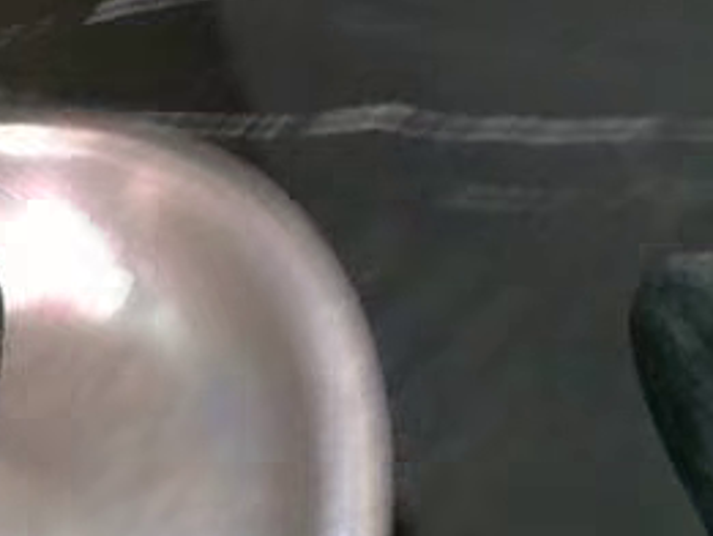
Where along the depth axis is the spot at (320, 102), counting from the camera? Give it in inches. Digits only.
10.1
How far back from the lens is the spot at (566, 266)? Give it in inches. Digits only.
8.0
Need depth of the spot at (389, 269) from the camera. Give it in inches. Digits only.
8.2
Say the depth of the spot at (575, 110). Give it in inches. Digits only.
9.3
Measured from the camera, is the spot at (113, 198) farther than the spot at (656, 296)?
Yes.
Please report the distance between the lens and the spot at (247, 296). Give it in inches. Digits only.
6.4
